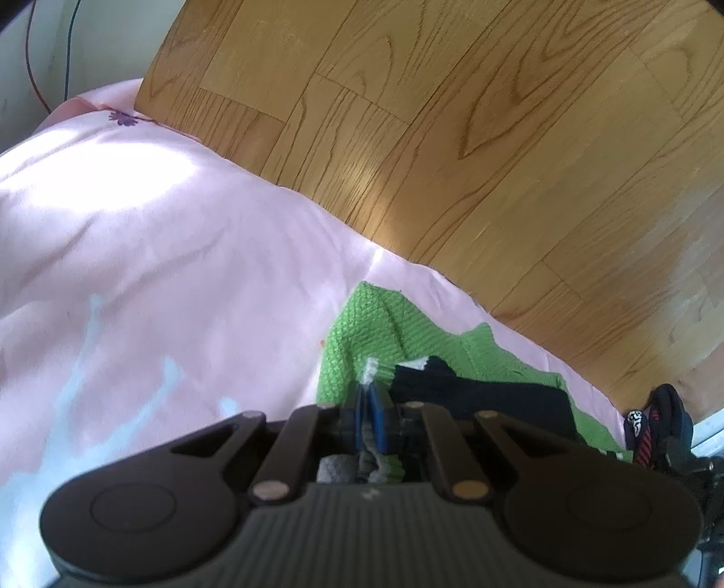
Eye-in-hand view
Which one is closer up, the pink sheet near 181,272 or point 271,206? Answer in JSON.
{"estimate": "pink sheet near 181,272"}
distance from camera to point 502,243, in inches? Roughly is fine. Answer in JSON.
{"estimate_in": 11}
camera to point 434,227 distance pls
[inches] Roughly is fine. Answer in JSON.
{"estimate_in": 11}
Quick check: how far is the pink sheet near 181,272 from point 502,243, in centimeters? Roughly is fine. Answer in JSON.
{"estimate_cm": 26}
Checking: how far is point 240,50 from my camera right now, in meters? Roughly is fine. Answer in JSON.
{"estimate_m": 0.19}
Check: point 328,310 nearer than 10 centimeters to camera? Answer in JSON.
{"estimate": false}
